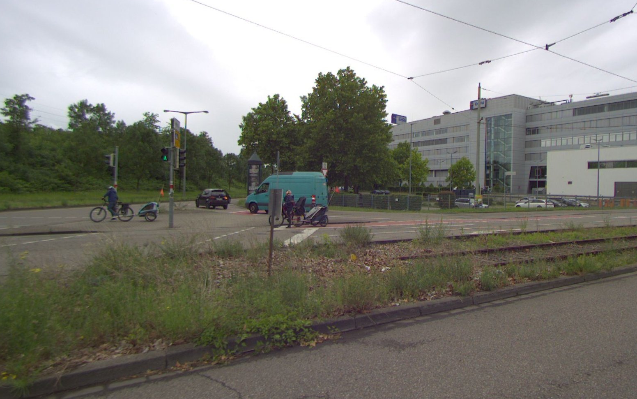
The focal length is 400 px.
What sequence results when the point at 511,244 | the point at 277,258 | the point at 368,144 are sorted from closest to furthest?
the point at 277,258
the point at 511,244
the point at 368,144

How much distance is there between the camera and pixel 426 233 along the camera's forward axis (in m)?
11.5

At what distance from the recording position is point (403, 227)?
16730mm

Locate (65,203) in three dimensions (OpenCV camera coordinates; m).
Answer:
(-16.81, 0.25, 28.03)

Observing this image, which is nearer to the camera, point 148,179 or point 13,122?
point 13,122

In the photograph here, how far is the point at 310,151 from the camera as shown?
46.9m

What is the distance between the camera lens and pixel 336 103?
2122 inches

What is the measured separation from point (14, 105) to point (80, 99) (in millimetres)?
11973

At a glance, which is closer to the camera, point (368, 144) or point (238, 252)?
point (238, 252)

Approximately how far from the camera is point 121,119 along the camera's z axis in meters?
71.1

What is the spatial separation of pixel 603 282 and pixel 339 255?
4.85 m

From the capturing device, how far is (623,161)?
73425 mm

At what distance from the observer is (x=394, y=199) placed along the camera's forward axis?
3598 centimetres

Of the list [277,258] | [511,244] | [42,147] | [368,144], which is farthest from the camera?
[42,147]

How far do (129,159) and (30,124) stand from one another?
529 inches

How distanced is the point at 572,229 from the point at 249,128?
39.3 m

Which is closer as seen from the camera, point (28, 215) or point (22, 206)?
point (28, 215)

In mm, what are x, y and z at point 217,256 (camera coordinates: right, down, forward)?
(-2054, 1120, 8466)

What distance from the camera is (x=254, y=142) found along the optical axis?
49.4 metres

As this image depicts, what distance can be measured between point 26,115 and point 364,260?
5510cm

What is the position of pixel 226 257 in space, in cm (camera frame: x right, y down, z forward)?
(-188, 114, 844)

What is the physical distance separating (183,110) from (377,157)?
23282 millimetres

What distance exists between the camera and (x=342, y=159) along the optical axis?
4482 cm
